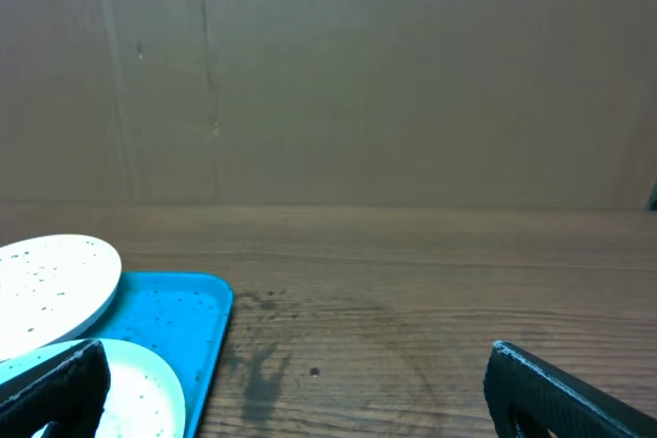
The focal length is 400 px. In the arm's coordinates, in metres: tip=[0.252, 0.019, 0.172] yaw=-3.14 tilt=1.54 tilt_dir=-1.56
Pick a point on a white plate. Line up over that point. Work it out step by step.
White plate: pixel (20, 298)
Where the gripper would land: below the picture
Gap right in the picture ≈ -0.285 m
Gap up in the picture ≈ 0.246 m
Picture right, in the arm's axes = (cos(yaw), sin(yaw)) = (cos(-3.14), sin(-3.14)) = (-1.000, -0.002)
Picture up, in the arm's axes = (-sin(yaw), cos(yaw)) = (0.002, -1.000)
Move = gap right × picture right + gap up × picture up = -0.285 × (-1.000, -0.002) + 0.246 × (0.002, -1.000) = (0.285, -0.245) m
Target = tip + move = (0.252, 0.019) + (0.285, -0.245) = (0.537, -0.226) m
Length of the move = √(0.285² + (-0.245)²) = 0.376 m
Lined up before the move (within 0.02 m)? 0.376 ≥ 0.02, so no
